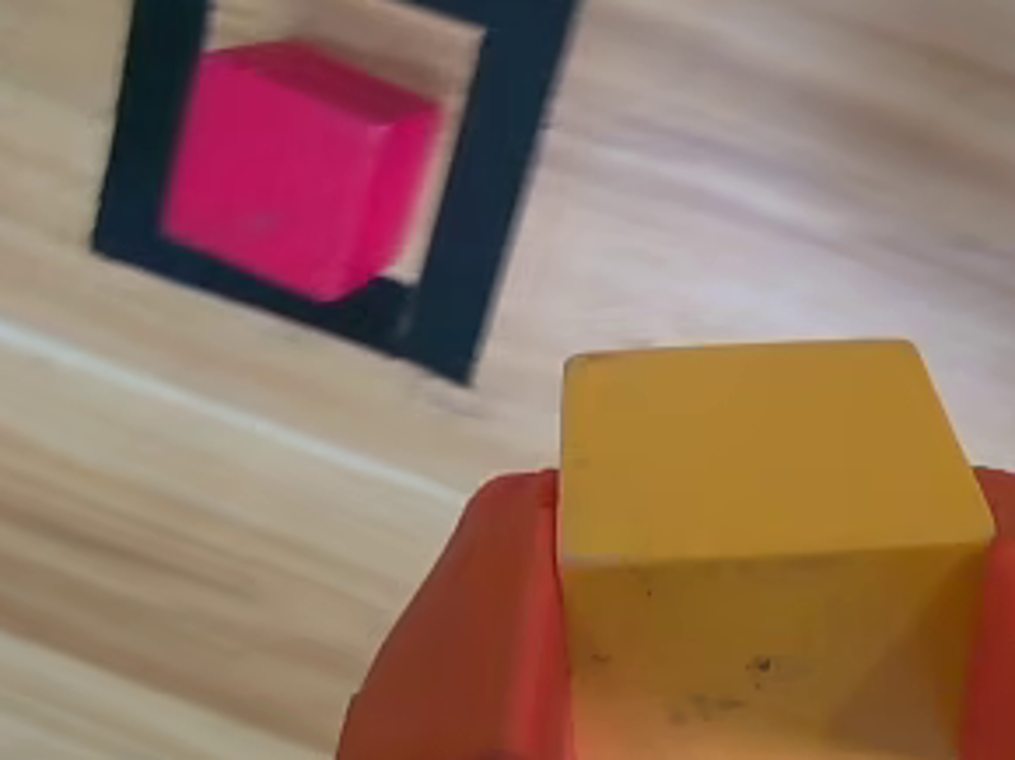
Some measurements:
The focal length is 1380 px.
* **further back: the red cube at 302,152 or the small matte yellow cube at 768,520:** red cube
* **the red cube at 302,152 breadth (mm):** 52
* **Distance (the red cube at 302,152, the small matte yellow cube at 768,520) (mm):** 185
